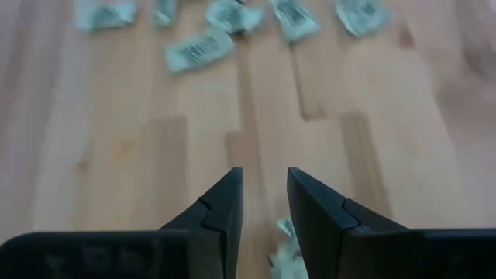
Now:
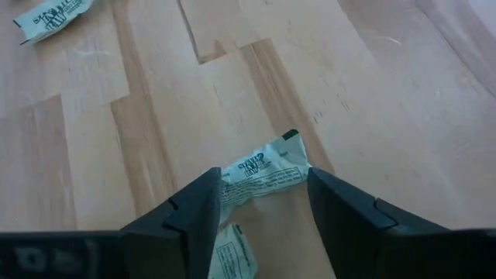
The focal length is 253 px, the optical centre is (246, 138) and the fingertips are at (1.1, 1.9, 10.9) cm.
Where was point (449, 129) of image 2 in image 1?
out of view
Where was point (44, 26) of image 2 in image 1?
[186, 61]
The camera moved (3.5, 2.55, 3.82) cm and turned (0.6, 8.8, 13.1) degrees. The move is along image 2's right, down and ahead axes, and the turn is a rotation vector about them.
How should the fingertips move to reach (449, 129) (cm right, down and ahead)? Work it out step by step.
In image 1: out of view, so can't triangulate
Depth by eye ≈ 11.4 cm
Right of the camera ≈ 9.3 cm
Down from the camera ≈ -0.4 cm
Offset = (right, down, depth) - fingertips = (9.3, -0.4, 11.4) - (1.1, 1.9, 10.9) = (8.2, -2.3, 0.5) cm
Between the fingers? no
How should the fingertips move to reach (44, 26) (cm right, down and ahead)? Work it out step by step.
In image 1: (186, 61)
Lens distortion: small
Corrected for the turn = (186, 61) rotated by (-0.6, -8.8, -13.1) degrees = (127, 81)
Disparity in x = 127 - 44 = 83 px
Pixels from centre = 127 - 246 = -119 px
Depth = (focal length · move right - pixels from centre · move ahead) / disparity = (253 · 3.5 - (-119) · 3.82) / 83 = (885.5 - (-454.58)) / 83 = 1340.08 / 83 = 16.1 cm
Right of the camera ≈ -13.0 cm
Down from the camera ≈ -7.2 cm
Offset = (right, down, depth) - fingertips = (-13.0, -7.2, 16.1) - (1.1, 1.9, 10.9) = (-14.1, -9.1, 5.2) cm
Between the fingers? no
